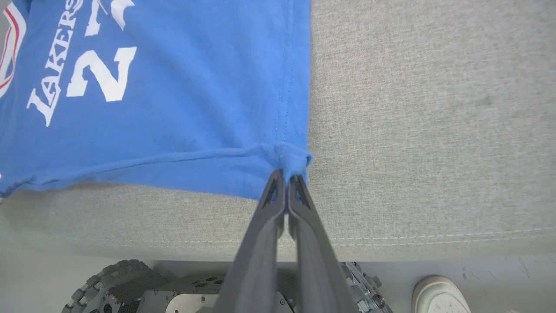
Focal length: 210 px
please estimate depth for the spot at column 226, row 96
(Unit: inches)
about 6.1 inches
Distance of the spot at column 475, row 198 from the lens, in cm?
about 12.7 centimeters
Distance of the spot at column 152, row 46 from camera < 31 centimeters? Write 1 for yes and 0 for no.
1
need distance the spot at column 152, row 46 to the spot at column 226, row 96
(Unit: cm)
about 8.6 centimeters
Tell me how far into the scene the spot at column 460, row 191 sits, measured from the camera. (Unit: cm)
about 12.9 centimeters
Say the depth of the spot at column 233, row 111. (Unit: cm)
about 15.2 centimeters
